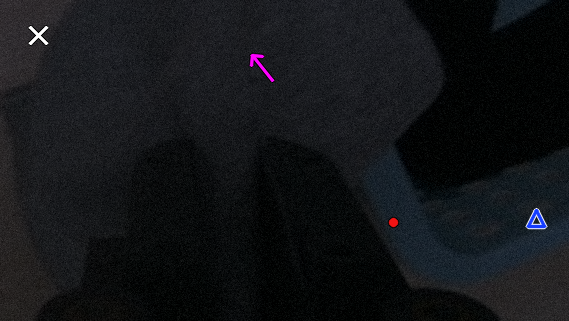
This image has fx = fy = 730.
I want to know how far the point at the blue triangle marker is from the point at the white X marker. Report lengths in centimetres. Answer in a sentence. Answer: The vector from the point at the blue triangle marker to the point at the white X marker has a length of 16.3 centimetres.
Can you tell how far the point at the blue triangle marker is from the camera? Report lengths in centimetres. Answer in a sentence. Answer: The point at the blue triangle marker has a depth from the camera of 20.1 centimetres.
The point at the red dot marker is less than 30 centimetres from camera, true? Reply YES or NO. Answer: YES.
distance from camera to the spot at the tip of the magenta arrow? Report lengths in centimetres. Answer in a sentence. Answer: The spot at the tip of the magenta arrow is at a depth of 10.9 centimetres.
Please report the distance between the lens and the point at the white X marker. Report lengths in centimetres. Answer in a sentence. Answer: From the lens, the point at the white X marker is about 23.8 centimetres away.
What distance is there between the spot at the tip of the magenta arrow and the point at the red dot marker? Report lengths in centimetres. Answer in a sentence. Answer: The spot at the tip of the magenta arrow and the point at the red dot marker sit about 8.6 centimetres from each other.
